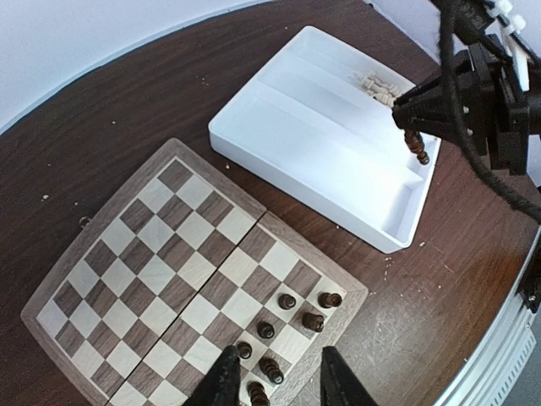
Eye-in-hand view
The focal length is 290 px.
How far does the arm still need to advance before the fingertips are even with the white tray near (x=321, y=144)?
12.2 in
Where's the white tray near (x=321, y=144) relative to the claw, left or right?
right
